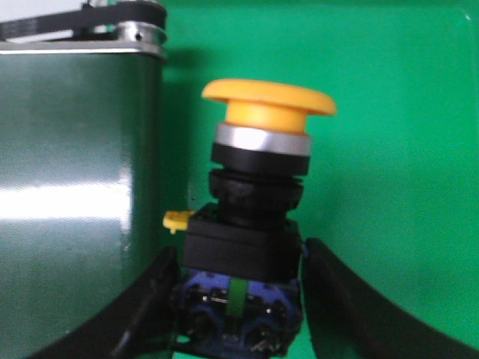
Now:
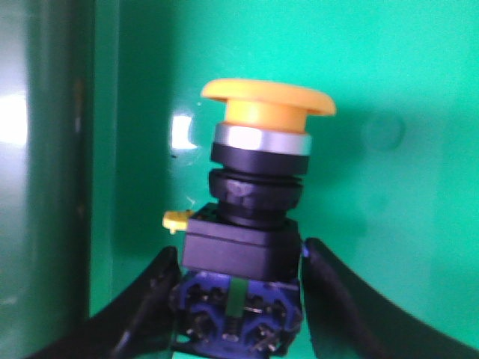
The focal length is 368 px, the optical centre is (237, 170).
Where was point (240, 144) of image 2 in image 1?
moved
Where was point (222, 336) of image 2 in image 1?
on the gripper
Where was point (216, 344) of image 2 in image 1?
on the gripper
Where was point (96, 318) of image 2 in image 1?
on the gripper
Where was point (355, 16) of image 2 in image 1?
hidden
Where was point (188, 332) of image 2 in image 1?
on the gripper
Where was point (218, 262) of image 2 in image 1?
moved
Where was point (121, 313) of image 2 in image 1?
on the gripper
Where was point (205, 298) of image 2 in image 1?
on the gripper
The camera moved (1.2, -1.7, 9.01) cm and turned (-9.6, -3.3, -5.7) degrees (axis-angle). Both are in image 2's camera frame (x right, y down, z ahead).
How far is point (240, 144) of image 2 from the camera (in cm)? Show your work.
Same point in image 1: it moved, so can't triangulate
Estimated depth: about 9.6 cm
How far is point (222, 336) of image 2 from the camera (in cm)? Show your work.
Same point in image 1: it moves with the camera, so can't triangulate
Estimated depth: about 6.8 cm
